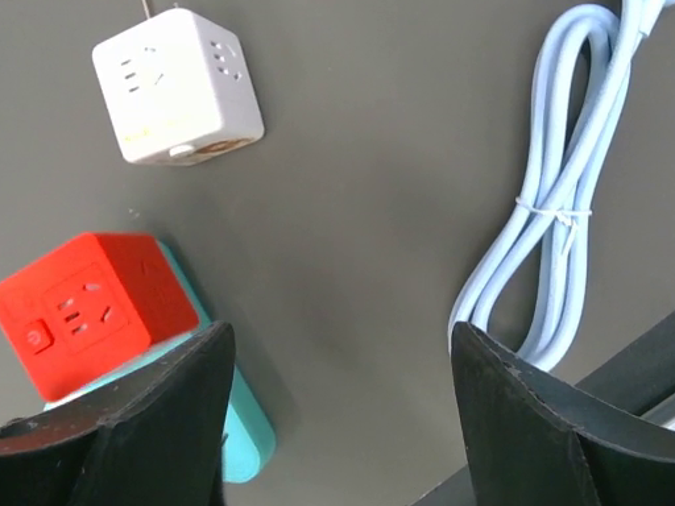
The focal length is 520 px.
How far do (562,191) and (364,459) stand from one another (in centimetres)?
18.3

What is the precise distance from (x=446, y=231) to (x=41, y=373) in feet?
0.657

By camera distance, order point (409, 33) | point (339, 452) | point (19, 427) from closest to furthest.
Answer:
point (19, 427), point (409, 33), point (339, 452)

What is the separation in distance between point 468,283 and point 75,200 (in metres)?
0.249

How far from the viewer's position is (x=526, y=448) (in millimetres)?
85

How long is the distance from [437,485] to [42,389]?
206 millimetres

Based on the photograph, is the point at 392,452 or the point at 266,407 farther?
the point at 266,407

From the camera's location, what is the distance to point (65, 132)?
0.327m

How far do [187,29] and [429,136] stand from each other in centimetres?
12.2

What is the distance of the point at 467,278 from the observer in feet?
0.859

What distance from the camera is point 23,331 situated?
23.0 centimetres

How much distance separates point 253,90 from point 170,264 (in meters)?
0.106

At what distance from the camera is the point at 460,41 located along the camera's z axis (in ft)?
0.810

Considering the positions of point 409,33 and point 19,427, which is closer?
point 19,427

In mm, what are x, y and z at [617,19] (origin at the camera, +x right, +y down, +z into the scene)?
(116, -97, 210)

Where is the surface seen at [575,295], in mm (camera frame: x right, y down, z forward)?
(102, 18, 218)

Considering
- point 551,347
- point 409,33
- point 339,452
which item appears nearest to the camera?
point 551,347

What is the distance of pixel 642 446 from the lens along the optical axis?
65 millimetres

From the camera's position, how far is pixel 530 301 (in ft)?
0.828

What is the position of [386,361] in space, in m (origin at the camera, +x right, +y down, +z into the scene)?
(0.027, 0.060, 0.282)

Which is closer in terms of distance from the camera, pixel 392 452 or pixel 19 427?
pixel 19 427

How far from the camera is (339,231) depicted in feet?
0.917

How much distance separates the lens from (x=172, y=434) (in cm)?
9.6
